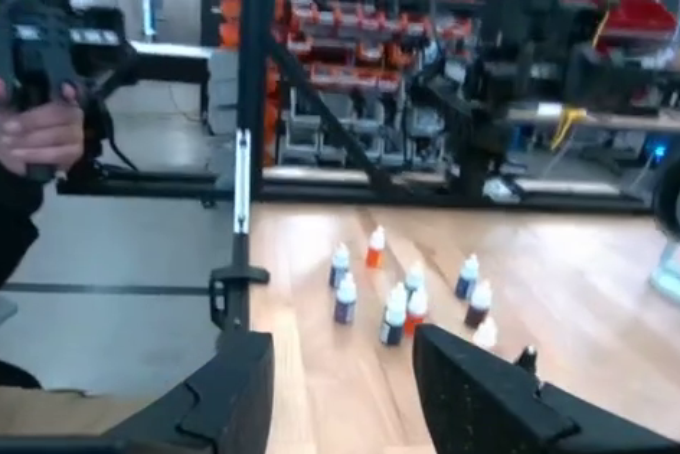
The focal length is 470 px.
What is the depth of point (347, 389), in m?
0.374
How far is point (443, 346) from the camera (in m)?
0.091
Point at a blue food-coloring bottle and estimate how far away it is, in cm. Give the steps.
Pixel: (345, 309)
Opposite edges: (342, 323), (350, 272)
Apparent span = √((350 - 342)² + (323 - 272)²) = 52 px
Real span ≈ 5.1 cm
Distance = focal length × real span / apparent span = 470 × 5.1 / 52 = 46.1 cm
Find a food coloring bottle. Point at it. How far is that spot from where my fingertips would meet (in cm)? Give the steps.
Where the fingertips would meet: pixel (346, 341), depth ≈ 10.9 cm
Food coloring bottle: pixel (481, 296), depth ≈ 45.4 cm
Ahead = object depth - fingertip depth = 45.4 - 10.9 = 34.5 cm
Right of the fingertips ≈ 16.6 cm
Down from the fingertips ≈ 1.5 cm
Straight-line distance = √(ahead² + right² + down²) = √(34.5² + 16.6² + 1.5²) = 38.3 cm
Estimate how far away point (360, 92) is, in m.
2.266
